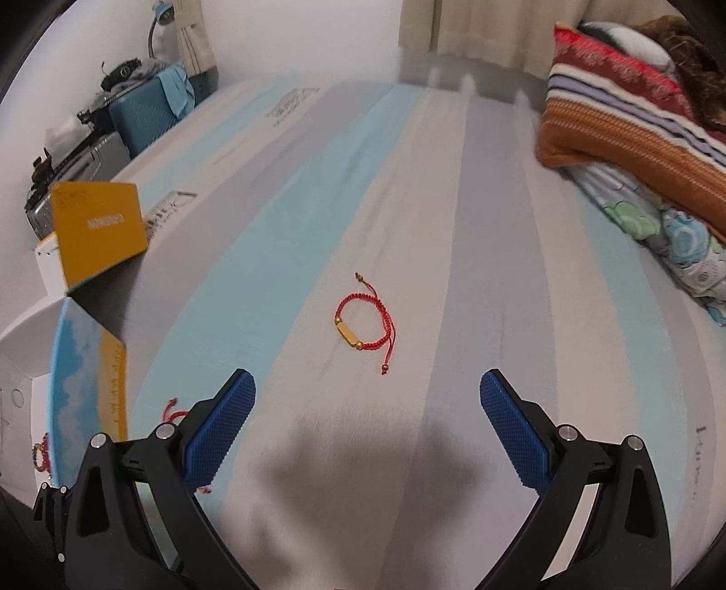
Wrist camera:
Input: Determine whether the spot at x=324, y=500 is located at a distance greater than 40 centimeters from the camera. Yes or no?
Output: No.
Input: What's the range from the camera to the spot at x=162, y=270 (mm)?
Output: 331 millimeters.
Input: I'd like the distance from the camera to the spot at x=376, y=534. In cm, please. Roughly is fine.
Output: 17 centimeters.
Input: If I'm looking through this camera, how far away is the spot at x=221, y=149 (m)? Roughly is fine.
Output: 0.57 meters.
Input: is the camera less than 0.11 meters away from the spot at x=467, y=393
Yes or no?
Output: No.
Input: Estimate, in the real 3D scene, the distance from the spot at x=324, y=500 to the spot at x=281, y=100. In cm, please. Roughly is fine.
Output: 100 centimeters.
